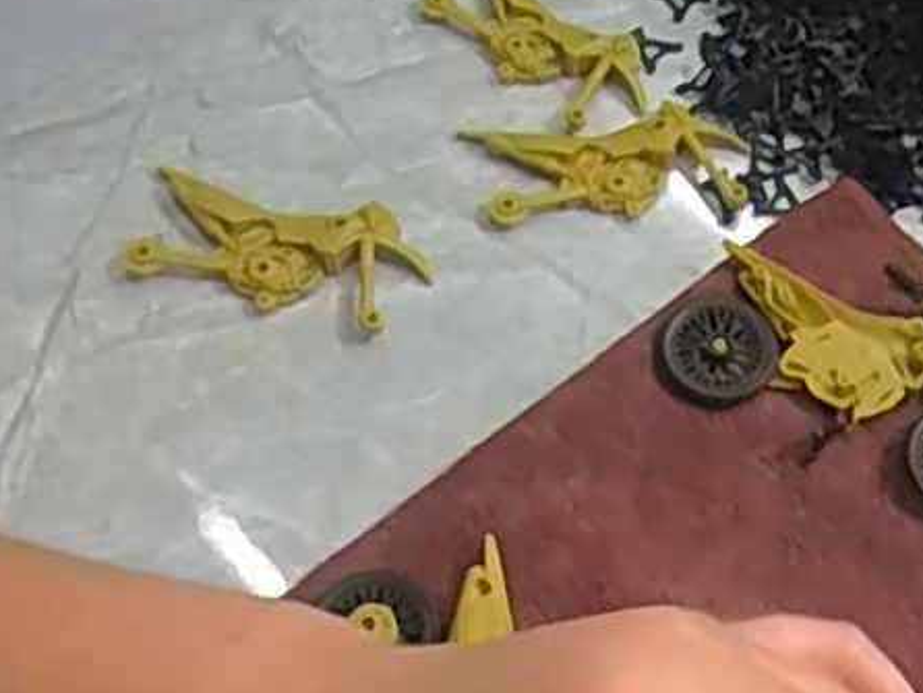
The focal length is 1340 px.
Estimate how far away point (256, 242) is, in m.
0.462
